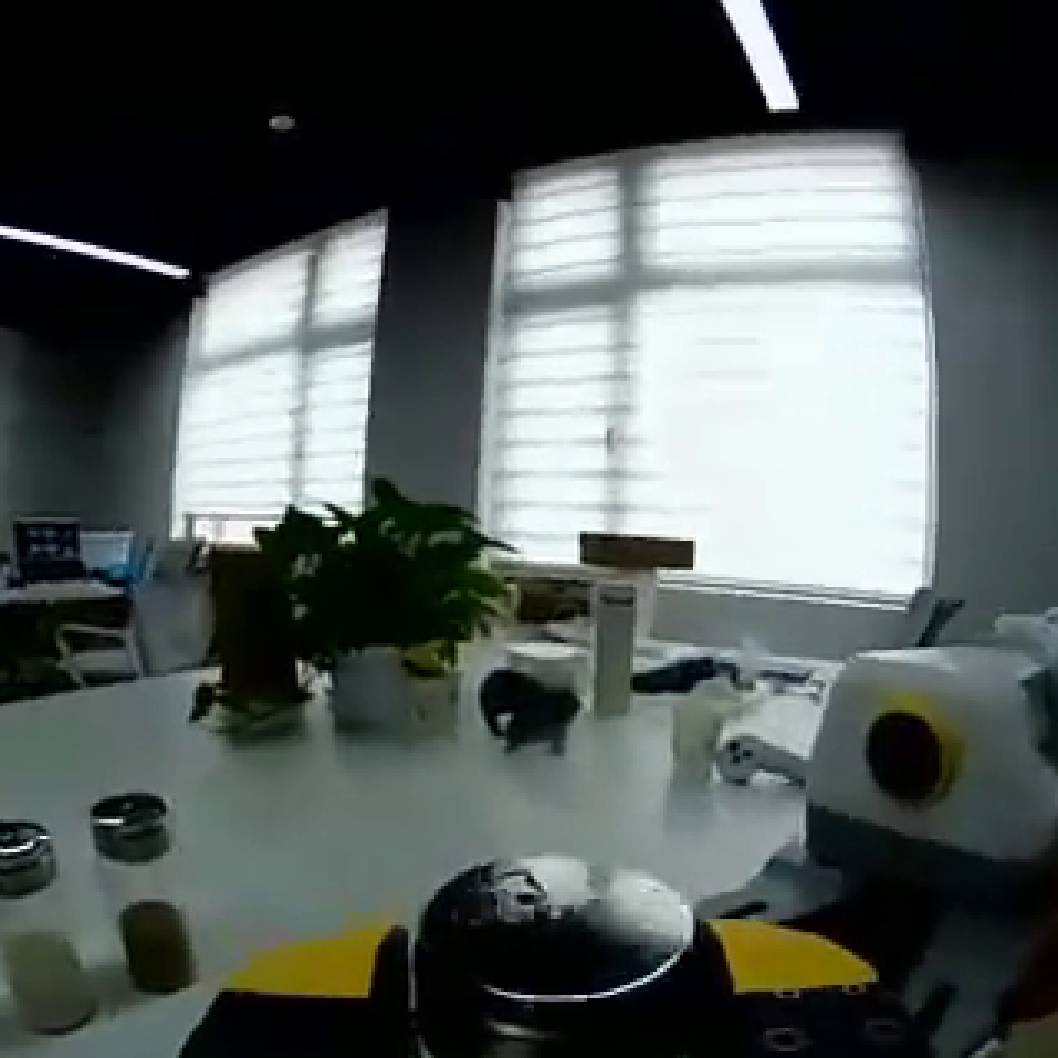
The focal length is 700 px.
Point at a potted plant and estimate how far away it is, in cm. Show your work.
Pixel: (389, 585)
Edges: (368, 509), (440, 712)
Size in pixels = √((440 - 368)² + (712 - 509)²) = 215 px
True size ≈ 31.4 cm
Distance from the camera = focal length · true size / size in pixels = 700 · 31.4 / 215 = 102.2 cm
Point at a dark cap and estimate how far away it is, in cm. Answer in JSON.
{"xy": [552, 960], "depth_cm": 9.1}
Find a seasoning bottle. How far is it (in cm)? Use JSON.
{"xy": [8, 850], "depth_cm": 27.4}
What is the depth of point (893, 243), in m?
1.983
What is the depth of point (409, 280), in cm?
287.6
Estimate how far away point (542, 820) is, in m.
0.709
